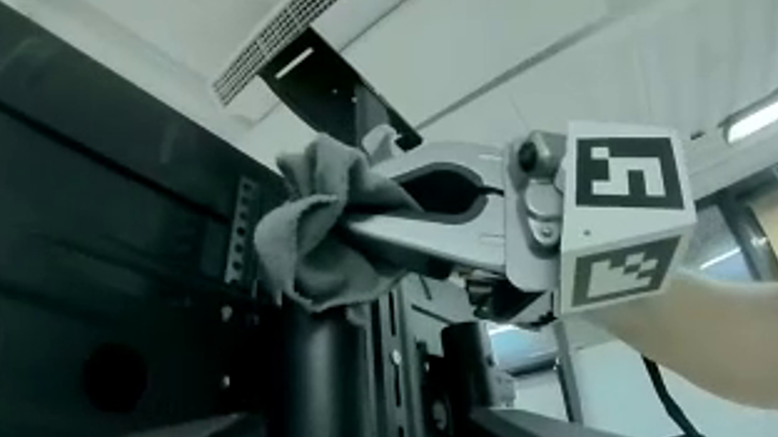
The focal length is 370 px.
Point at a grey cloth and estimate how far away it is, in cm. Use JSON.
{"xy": [310, 260], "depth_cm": 20.9}
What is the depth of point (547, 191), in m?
0.194
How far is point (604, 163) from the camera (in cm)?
17.6
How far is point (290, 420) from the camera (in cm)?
18.0
